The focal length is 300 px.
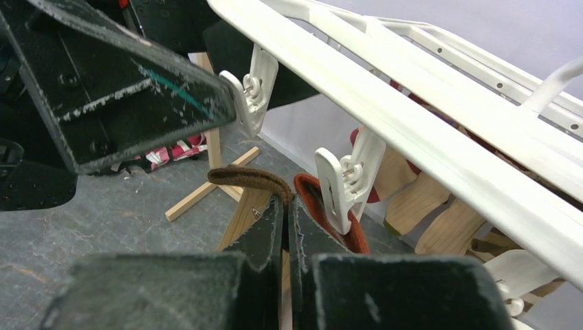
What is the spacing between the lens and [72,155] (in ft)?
0.404

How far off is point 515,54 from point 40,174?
555mm

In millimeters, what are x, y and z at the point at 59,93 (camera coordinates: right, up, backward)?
(-95, 30, -121)

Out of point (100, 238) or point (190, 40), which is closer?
point (190, 40)

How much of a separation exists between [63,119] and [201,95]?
0.214ft

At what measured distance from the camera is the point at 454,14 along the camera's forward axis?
1.403ft

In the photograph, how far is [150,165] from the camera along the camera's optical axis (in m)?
0.691

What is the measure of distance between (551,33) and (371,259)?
0.500 meters

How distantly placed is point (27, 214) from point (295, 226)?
719mm

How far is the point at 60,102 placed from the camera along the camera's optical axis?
0.397 ft

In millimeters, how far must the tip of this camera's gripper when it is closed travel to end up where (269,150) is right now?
642

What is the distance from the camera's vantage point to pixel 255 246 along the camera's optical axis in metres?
0.082

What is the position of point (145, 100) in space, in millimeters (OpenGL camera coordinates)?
(-57, 26, -116)

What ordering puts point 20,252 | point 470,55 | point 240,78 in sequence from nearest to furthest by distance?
point 240,78, point 470,55, point 20,252

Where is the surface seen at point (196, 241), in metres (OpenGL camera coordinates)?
(-0.188, -0.153, -0.598)

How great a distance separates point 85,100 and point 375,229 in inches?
25.32

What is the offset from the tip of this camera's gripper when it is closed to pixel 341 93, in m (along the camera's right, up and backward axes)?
(0.023, 0.047, 0.027)

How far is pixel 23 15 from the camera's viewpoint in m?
0.115

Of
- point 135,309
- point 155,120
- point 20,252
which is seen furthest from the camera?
point 20,252

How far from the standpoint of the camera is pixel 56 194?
246 mm

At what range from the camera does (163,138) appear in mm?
119

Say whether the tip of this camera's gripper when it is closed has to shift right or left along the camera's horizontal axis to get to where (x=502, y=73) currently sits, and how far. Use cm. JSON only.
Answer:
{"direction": "right", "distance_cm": 21.2}

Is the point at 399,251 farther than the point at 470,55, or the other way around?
the point at 399,251

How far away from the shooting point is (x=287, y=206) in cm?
12.4

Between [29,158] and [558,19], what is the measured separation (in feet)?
1.863

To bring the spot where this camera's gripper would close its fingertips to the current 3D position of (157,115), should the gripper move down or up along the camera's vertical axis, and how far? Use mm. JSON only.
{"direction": "up", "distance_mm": 36}
